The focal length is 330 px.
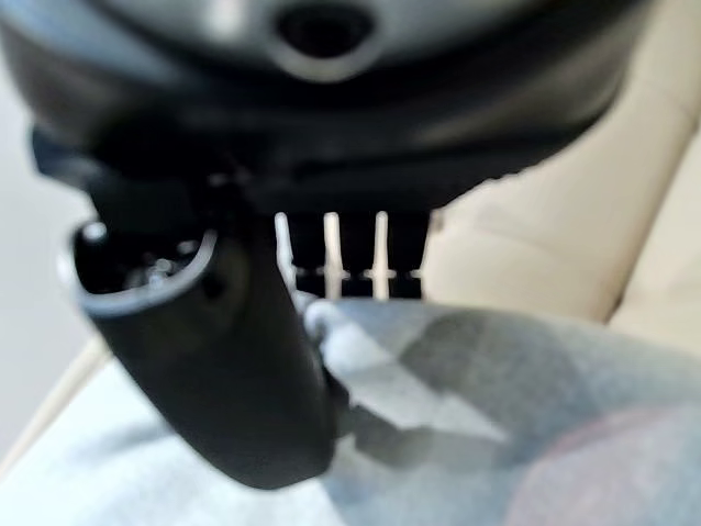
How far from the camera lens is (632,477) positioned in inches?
4.04

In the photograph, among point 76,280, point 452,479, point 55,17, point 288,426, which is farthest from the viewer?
point 452,479

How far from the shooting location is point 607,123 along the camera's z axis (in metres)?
0.339

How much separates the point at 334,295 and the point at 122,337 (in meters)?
0.092

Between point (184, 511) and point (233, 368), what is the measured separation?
4.20 inches

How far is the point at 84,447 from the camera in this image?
0.152 meters

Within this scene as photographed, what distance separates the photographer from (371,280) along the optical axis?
14.8cm

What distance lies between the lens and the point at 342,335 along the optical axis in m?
0.132

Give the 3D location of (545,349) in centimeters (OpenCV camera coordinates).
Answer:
(7.5, 3.3, 12.7)

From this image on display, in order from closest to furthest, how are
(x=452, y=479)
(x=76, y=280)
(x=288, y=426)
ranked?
(x=76, y=280) → (x=288, y=426) → (x=452, y=479)

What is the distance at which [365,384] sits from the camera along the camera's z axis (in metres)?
0.127

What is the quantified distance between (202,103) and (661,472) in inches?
6.20

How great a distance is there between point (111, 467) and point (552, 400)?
188 millimetres

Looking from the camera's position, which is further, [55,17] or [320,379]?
[320,379]

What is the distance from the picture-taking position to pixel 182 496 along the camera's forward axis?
0.434 feet

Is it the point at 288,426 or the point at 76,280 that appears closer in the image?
the point at 76,280

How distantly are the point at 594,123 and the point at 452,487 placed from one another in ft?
0.379

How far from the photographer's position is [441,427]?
121 millimetres

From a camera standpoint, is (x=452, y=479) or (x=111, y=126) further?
(x=452, y=479)

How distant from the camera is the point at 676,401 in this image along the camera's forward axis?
0.115m

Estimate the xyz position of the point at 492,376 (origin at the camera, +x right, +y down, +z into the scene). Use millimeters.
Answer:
(54, 43, 125)

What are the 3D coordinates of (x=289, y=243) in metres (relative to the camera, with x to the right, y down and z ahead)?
(-0.025, -0.008, 0.134)
